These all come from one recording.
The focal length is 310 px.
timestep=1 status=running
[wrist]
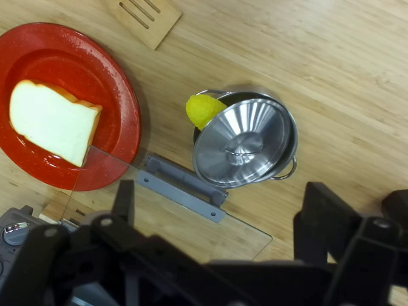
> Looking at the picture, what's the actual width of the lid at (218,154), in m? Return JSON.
{"answer_m": 0.122}
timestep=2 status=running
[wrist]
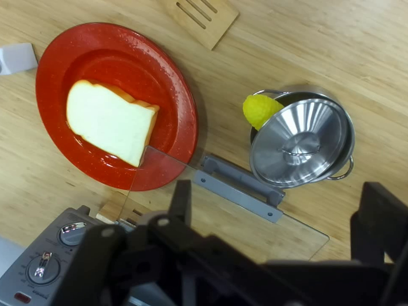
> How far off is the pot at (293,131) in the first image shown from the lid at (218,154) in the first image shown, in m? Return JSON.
{"answer_m": 0.091}
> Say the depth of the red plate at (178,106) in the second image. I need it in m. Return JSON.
{"answer_m": 0.436}
